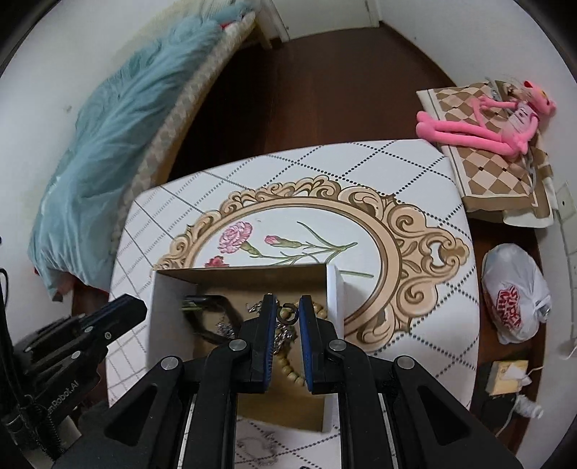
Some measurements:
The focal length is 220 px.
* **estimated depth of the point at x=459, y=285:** 0.161 metres
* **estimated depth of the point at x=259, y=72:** 1.270 metres
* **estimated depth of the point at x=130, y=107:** 0.400 metres
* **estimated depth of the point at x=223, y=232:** 0.273 metres
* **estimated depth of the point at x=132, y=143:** 0.400 metres
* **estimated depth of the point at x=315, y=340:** 0.082 metres
